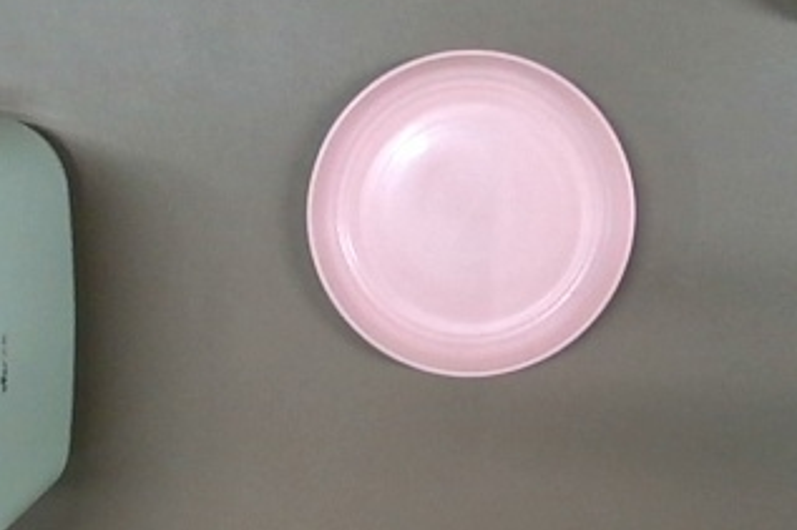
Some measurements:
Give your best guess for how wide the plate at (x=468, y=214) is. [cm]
20.0
